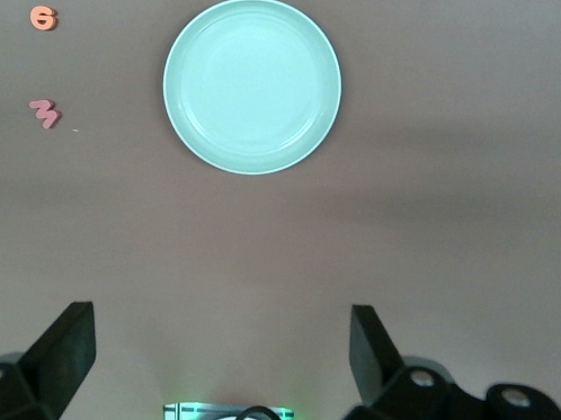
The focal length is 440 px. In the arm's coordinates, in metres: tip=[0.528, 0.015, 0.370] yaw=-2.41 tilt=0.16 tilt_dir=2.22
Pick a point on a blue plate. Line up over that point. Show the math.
Blue plate: pixel (254, 86)
Spot straight below the gripper: (246, 122)
Error right in the image ≈ 0.010 m
Error up in the image ≈ 0.044 m
Image right, in the arm's axes = (cos(yaw), sin(yaw)) = (cos(-2.41), sin(-2.41)) = (-0.744, -0.668)
Image up, in the arm's axes = (-sin(yaw), cos(yaw)) = (0.668, -0.744)
Move = error right · image right + error up · image up = 0.010 · (-0.744, -0.668) + 0.044 · (0.668, -0.744) = (0.022, -0.039) m
New position = tip + move = (0.528, 0.015) + (0.022, -0.039) = (0.550, -0.024) m
Distance to move = √(0.022² + (-0.039)²) = 0.045 m
Lined up already (within 0.02 m)? 0.045 ≥ 0.02, so no
